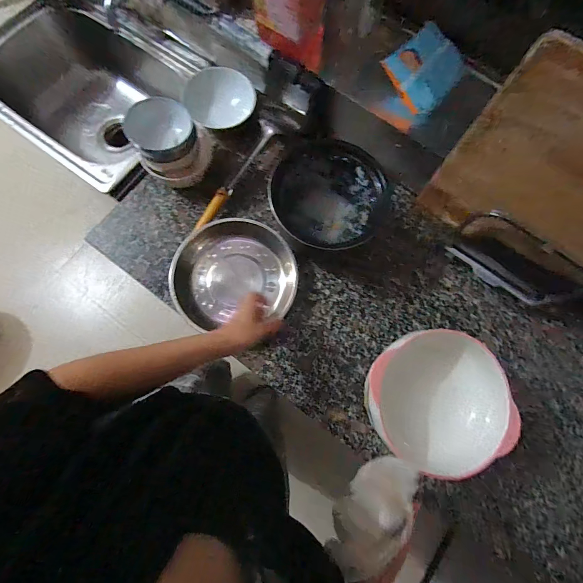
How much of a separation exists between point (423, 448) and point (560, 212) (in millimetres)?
423

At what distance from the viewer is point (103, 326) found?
1367 millimetres

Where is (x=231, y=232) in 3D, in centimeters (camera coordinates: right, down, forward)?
(-12.0, -11.6, 63.8)

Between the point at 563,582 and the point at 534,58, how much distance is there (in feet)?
2.518

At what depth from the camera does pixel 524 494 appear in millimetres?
558

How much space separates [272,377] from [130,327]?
1019 millimetres

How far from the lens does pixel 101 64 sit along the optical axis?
87.2 cm

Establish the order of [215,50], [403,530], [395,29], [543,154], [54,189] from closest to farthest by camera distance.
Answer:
1. [403,530]
2. [543,154]
3. [395,29]
4. [215,50]
5. [54,189]

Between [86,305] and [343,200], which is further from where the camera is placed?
[86,305]

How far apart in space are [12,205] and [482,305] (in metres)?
1.915

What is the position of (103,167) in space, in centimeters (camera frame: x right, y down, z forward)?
(-40.8, -27.0, 69.6)

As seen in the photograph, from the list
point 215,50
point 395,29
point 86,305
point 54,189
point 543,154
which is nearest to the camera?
point 543,154

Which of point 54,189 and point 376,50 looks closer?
point 376,50

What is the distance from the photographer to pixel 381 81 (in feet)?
1.987

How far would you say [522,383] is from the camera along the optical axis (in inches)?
23.87

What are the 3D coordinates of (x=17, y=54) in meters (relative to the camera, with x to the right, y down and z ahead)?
(-0.652, -0.563, 0.764)

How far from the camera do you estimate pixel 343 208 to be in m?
0.626

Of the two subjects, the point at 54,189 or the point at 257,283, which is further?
the point at 54,189

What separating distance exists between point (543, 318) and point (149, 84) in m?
1.181

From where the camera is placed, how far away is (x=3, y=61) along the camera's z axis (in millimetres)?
751

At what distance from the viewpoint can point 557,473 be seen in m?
0.571

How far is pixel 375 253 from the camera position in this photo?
0.646m

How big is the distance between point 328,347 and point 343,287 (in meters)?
0.120
